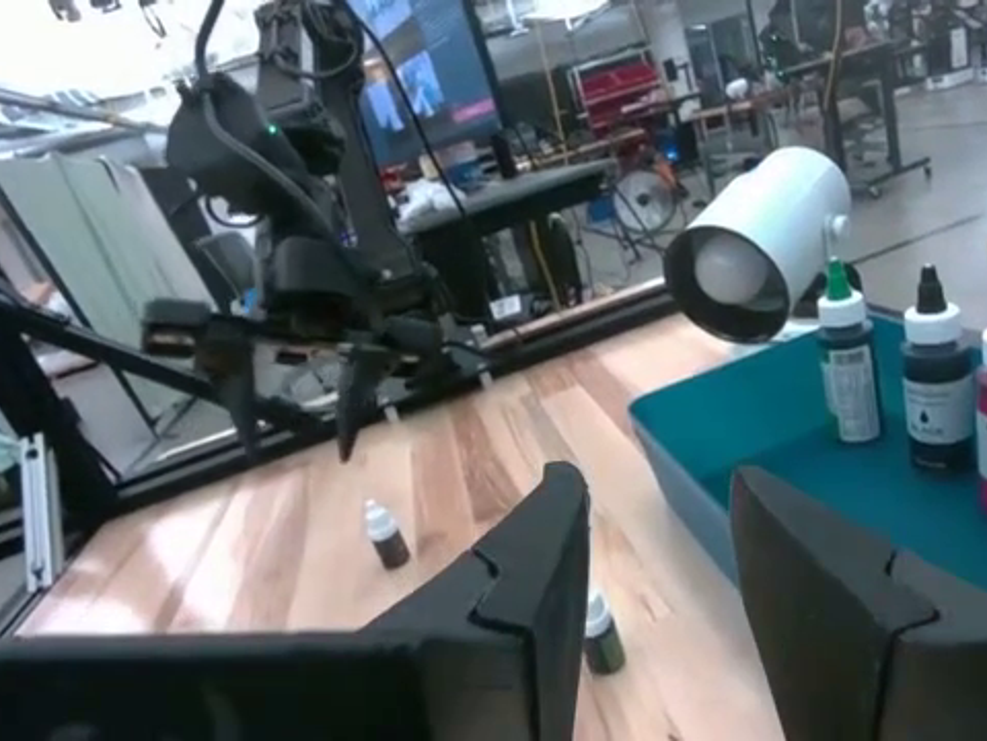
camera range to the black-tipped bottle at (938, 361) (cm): 35.9
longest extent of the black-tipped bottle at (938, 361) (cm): 11.7
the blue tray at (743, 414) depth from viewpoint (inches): 18.0
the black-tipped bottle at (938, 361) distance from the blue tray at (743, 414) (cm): 13.3
